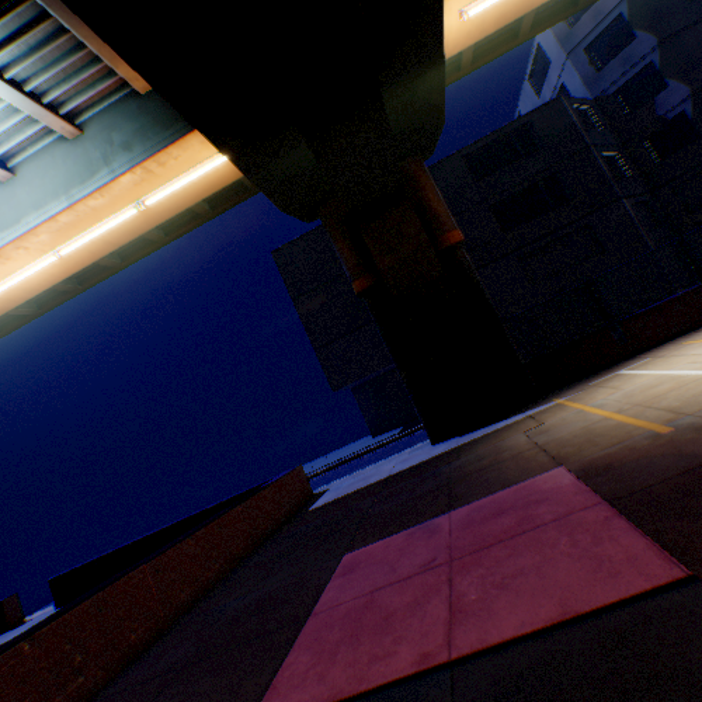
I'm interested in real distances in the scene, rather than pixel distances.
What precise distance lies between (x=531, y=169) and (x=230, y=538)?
21556mm

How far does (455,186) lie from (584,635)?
905 inches

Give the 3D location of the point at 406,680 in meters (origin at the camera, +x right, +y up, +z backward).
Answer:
(0.35, -2.06, -2.91)

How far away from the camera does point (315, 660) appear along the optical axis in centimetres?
363

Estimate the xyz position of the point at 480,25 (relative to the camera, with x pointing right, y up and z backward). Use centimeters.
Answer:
(267, 667, -892)

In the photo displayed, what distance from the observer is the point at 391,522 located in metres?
6.49

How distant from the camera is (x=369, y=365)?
2334 cm

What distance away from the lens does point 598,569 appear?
10.0 feet

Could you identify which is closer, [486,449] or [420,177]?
[486,449]

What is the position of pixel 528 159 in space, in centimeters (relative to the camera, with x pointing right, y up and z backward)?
(891, 961, -2206)

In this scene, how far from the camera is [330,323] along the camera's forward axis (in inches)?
941

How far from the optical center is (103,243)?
34.6 ft

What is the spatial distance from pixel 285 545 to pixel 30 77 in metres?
9.44

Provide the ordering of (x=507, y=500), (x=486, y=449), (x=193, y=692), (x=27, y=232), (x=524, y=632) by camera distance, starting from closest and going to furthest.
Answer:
(x=524, y=632) < (x=193, y=692) < (x=507, y=500) < (x=486, y=449) < (x=27, y=232)

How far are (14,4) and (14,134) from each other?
2.78m

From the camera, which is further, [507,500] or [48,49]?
[48,49]

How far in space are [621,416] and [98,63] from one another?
1051cm

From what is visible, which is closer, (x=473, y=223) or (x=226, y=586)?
(x=226, y=586)

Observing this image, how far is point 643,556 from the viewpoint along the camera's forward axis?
2.96 m

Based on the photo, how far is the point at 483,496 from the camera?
5730 mm

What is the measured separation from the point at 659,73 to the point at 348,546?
27124mm

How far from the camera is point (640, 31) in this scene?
21.5 meters

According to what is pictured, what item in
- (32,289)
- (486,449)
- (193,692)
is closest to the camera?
(193,692)
